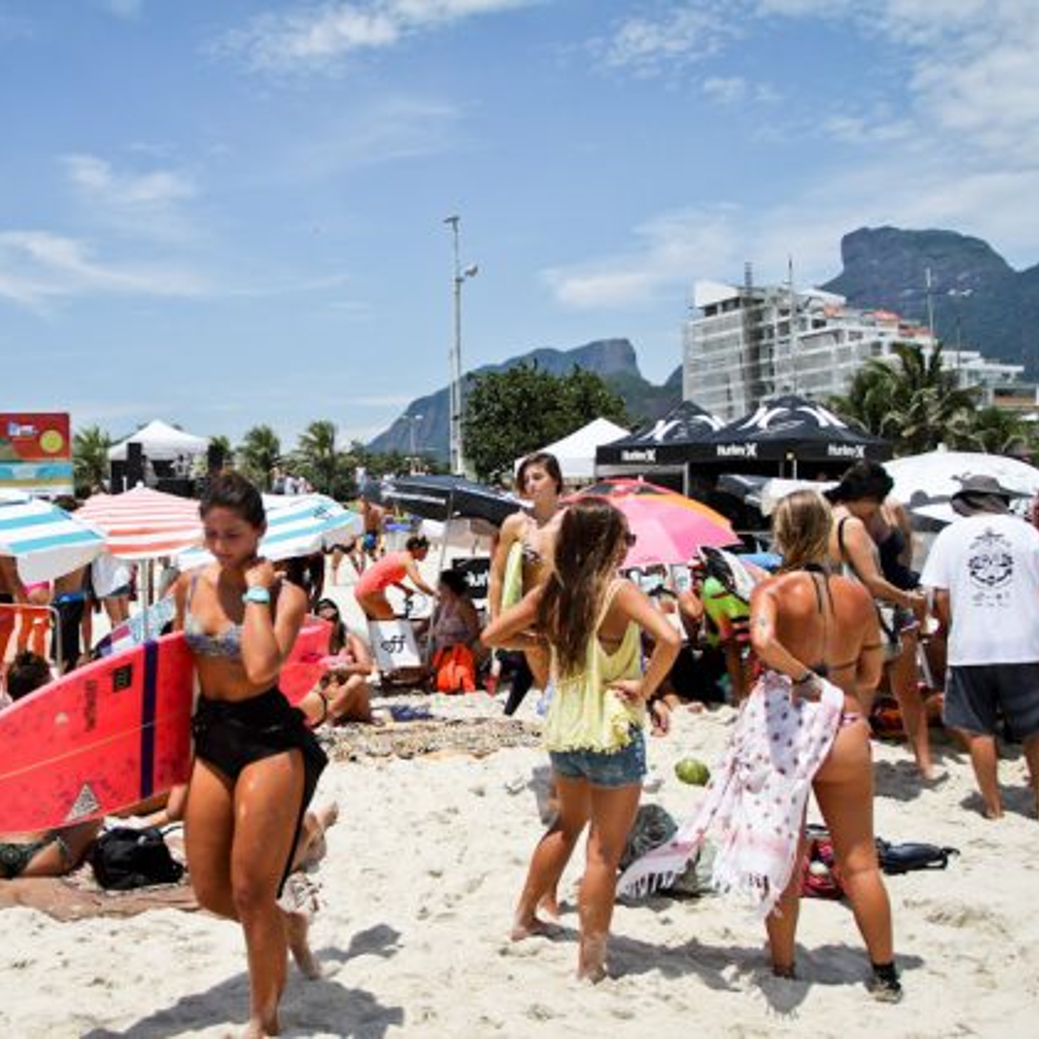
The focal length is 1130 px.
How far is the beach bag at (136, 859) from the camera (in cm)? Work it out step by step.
Edges: (88, 862), (180, 862)
Real size ≈ 39.0 cm
Size in the image = 180 - 88 = 92 px
Distance from the camera = focal length × real size / size in the image = 1130 × 39.0 / 92 = 479.0 cm
